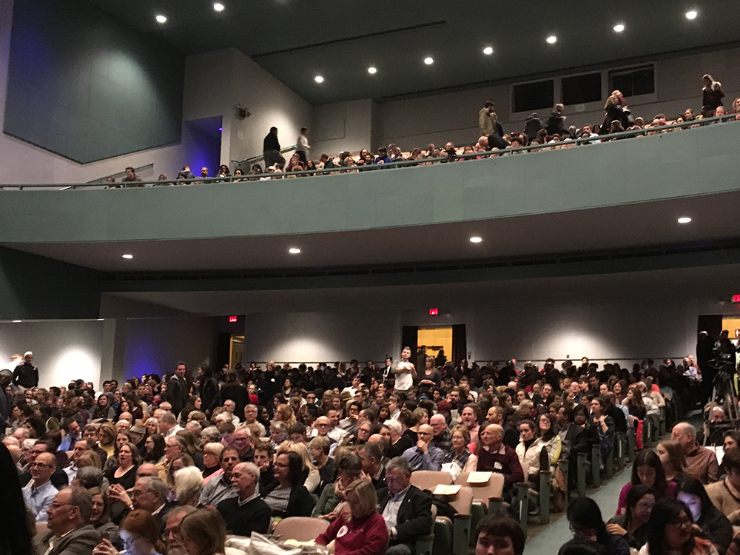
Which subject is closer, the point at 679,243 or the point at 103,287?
the point at 679,243

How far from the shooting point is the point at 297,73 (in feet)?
64.8

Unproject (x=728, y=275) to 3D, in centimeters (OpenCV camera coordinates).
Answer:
(652, -3, 1374)

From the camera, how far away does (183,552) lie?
3850 mm

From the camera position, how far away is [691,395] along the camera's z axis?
13.1m

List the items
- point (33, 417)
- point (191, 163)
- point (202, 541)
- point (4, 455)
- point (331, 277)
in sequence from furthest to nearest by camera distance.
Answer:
point (191, 163), point (331, 277), point (33, 417), point (202, 541), point (4, 455)

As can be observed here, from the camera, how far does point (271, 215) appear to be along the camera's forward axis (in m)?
12.9

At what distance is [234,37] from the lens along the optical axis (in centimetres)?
1791

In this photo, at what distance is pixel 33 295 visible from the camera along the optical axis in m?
14.8

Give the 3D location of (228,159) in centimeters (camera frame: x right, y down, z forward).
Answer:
(-331, -276, 1797)

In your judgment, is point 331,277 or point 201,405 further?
point 331,277

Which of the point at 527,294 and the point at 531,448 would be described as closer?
the point at 531,448

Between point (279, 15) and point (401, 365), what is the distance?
8.96 metres

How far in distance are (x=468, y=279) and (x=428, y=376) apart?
9.17 feet

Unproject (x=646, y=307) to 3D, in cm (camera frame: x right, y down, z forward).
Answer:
(613, 66, 1679)

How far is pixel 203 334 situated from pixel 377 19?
9.98m

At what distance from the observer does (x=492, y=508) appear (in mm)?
5766

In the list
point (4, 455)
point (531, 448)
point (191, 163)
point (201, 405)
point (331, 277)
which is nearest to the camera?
point (4, 455)

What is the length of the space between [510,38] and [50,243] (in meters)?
10.9

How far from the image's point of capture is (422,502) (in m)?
4.95

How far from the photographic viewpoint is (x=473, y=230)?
12388mm

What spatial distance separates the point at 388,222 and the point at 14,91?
779 centimetres

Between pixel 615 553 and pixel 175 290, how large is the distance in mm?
13974
